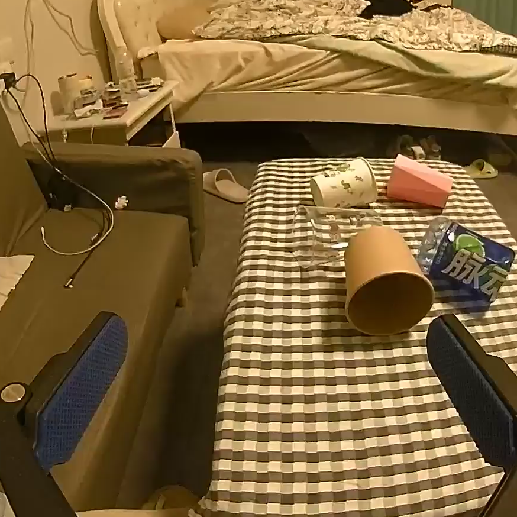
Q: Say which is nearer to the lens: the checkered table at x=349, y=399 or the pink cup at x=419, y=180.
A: The checkered table is the nearer one.
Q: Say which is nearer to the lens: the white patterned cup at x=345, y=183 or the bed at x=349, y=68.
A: The white patterned cup is the nearer one.
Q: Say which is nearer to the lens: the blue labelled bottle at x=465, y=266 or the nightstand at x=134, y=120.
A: The blue labelled bottle is the nearer one.
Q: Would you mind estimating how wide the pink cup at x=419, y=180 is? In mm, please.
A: Probably around 61 millimetres.
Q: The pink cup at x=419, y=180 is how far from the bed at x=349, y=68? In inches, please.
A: Close to 42.0 inches.
